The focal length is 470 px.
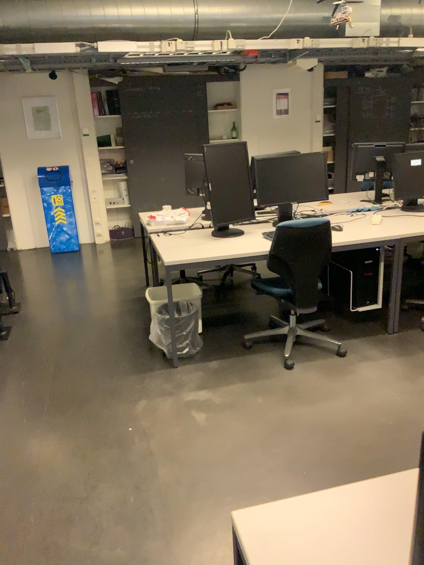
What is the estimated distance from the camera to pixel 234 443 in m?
2.31

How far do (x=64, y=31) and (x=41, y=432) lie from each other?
358 centimetres

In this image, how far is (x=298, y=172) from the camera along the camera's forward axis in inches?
139

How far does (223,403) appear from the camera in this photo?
2650 millimetres

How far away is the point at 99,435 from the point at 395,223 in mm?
2538

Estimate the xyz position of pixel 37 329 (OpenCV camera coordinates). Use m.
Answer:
(-1.39, 0.42, 3.77)

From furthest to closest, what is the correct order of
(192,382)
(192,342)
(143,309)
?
(143,309) > (192,342) > (192,382)

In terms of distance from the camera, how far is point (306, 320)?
3652 mm

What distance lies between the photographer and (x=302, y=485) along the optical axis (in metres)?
2.00

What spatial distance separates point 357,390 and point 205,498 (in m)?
1.17

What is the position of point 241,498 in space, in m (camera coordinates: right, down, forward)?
(0.12, 0.92, 1.95)

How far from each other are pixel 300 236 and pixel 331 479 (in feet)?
4.54

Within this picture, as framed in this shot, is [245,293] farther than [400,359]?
Yes

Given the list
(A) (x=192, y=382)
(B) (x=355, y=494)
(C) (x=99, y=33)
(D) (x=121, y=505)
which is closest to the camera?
(B) (x=355, y=494)

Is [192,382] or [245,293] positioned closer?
[192,382]

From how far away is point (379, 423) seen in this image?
240 centimetres

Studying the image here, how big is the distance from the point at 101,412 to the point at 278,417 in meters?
0.97

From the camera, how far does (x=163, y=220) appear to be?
12.7ft

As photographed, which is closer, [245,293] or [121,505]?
[121,505]

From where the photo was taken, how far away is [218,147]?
326cm

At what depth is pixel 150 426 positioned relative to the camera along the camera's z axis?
248 cm

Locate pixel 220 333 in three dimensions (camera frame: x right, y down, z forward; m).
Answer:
(0.07, 0.43, 3.54)

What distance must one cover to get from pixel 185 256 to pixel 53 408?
118cm
